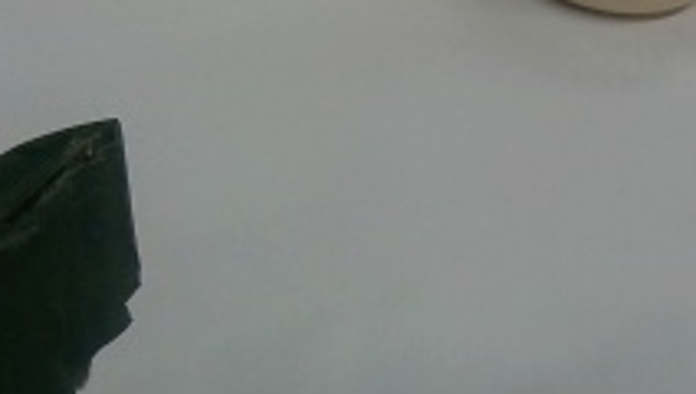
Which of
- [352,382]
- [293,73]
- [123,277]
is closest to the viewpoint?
[123,277]

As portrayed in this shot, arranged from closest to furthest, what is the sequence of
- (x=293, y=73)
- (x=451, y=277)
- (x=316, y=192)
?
1. (x=451, y=277)
2. (x=316, y=192)
3. (x=293, y=73)

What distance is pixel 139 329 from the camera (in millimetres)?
210

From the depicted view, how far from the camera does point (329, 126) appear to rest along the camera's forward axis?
0.881ft

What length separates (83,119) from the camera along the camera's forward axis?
27.2 cm

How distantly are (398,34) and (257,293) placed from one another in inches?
5.65

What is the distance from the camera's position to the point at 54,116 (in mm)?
273

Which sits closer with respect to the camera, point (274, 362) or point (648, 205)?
point (274, 362)

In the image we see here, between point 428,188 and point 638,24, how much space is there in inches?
5.80

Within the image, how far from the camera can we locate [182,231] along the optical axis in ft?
0.771

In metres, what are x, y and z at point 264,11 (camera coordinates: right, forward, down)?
(-0.038, 0.322, -0.085)

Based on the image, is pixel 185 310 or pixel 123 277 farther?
pixel 185 310

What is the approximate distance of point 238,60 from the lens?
29.7 cm

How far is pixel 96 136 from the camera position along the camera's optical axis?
0.273 ft

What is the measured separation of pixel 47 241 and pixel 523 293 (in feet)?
0.548

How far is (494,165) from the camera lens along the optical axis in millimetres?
253

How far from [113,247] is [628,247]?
0.185 meters

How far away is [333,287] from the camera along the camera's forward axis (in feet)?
0.717

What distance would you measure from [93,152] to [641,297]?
0.180 metres

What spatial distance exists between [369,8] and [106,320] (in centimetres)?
26.4

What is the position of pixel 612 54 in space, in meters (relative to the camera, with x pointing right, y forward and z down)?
(0.116, 0.297, -0.062)

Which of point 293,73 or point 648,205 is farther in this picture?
point 293,73

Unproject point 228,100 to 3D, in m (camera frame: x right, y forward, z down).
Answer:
(-0.046, 0.279, -0.038)
